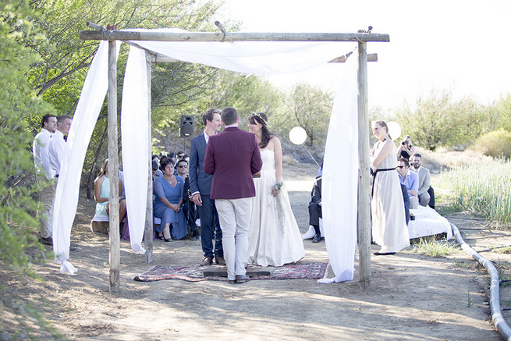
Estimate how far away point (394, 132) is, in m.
9.918
